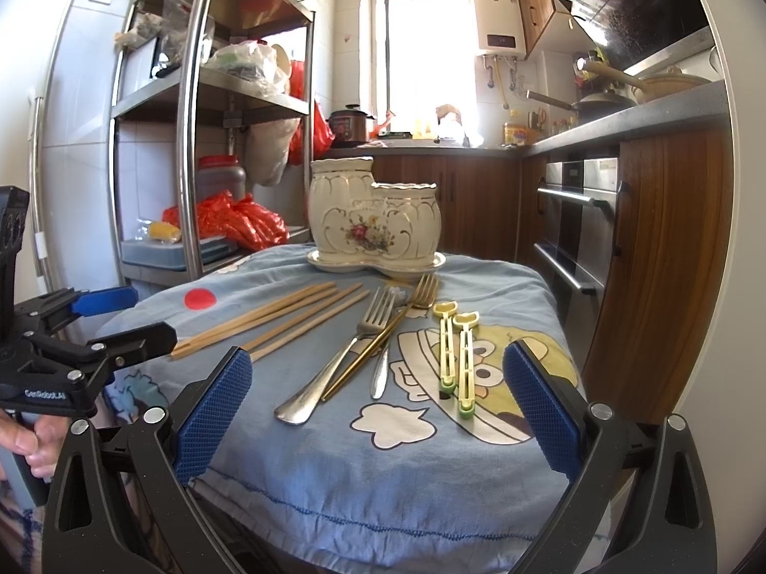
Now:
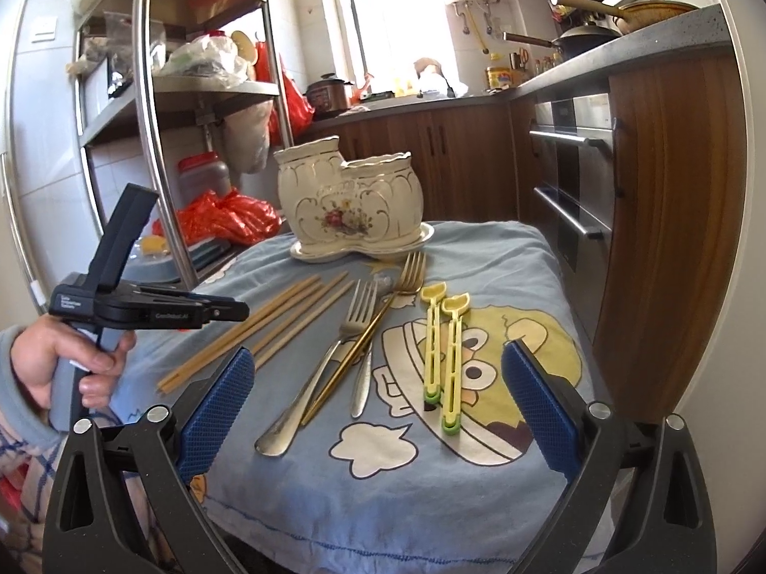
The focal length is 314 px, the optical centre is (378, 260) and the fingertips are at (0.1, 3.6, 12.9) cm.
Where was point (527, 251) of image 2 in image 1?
[530, 287]
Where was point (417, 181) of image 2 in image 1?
[438, 211]
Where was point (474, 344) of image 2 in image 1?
[483, 352]
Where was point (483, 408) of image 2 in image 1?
[493, 400]
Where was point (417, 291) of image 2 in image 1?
[429, 307]
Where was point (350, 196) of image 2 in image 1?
[377, 213]
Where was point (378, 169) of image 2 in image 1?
[407, 193]
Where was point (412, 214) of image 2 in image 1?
[431, 240]
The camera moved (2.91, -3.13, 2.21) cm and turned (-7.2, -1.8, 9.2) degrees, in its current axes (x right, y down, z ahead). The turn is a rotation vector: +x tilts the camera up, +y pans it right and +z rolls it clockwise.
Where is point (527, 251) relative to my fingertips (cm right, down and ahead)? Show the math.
In image 1: (530, 287)
Lens distortion: small
Corrected for the turn = (530, 287) rotated by (7.2, 1.8, -9.2) degrees = (542, 222)
Parallax in y = 222 − 251 = -29 px
Pixels from centre = 222 − 260 = -38 px
Depth = (focal length × move down − pixels from centre × move ahead) / parallax = (314 × (-3.13) − (-38) × 2.21) / (-29) = (-982.82 − (-83.98)) / (-29) = -898.84 / (-29) = 31.0 cm
Right of the camera ≈ 16.0 cm
Down from the camera ≈ -1.0 cm
Offset = (right, down, depth) − fingertips = (16.0, -1.0, 31.0) − (0.1, 3.6, 12.9) = (15.9, -4.6, 18.1) cm
Between the fingers? no
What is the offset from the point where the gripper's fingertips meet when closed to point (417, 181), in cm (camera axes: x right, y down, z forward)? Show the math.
In image 1: (438, 211)
Lens distortion: small
Corrected for the turn = (438, 211) rotated by (7.2, 1.8, -9.2) degrees = (438, 159)
Parallax in y = 159 − 181 = -22 px
Pixels from centre = 159 − 260 = -101 px
Depth = (focal length × move down − pixels from centre × move ahead) / parallax = (314 × (-3.13) − (-101) × 2.21) / (-22) = (-982.82 − (-223.21)) / (-22) = -759.61 / (-22) = 34.5 cm
Right of the camera ≈ 4.3 cm
Down from the camera ≈ -9.0 cm
Offset = (right, down, depth) − fingertips = (4.3, -9.0, 34.5) − (0.1, 3.6, 12.9) = (4.2, -12.6, 21.6) cm
Between the fingers? no
